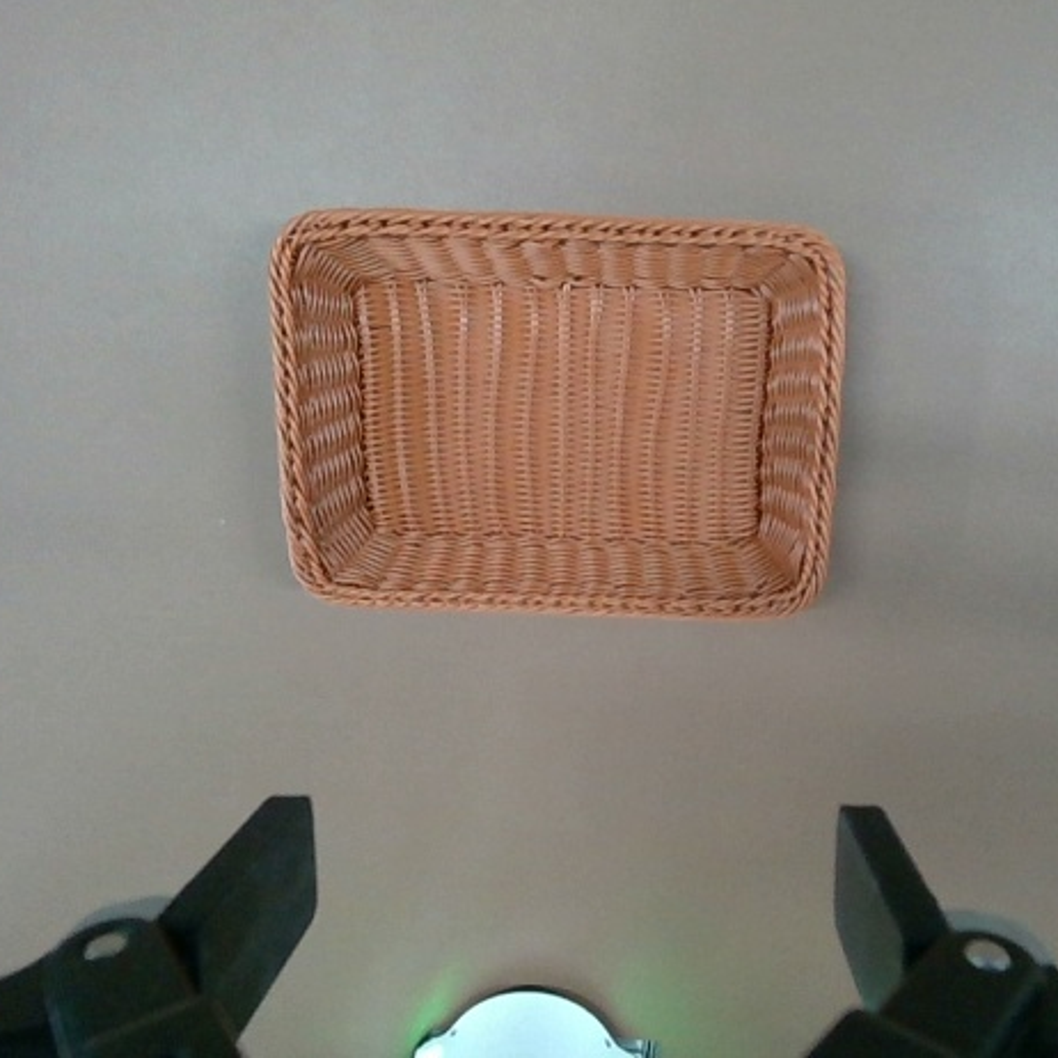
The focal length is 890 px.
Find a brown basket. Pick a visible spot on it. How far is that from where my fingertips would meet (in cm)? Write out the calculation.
Where the fingertips would meet: at (576, 854), depth ~ 16.4 cm
Brown basket: at (546, 411), depth ~ 60.5 cm
Ahead = object depth - fingertip depth = 60.5 - 16.4 = 44.1 cm
Right of the fingertips ~ -4.8 cm
Down from the fingertips ~ -13.5 cm
Straight-line distance = sqrt(ahead**2 + right**2 + down**2) = sqrt(44.1**2 + (-4.8)**2 + (-13.5)**2) = 46.4 cm
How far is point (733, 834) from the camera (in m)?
0.681
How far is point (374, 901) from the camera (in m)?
0.691
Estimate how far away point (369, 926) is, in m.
0.696
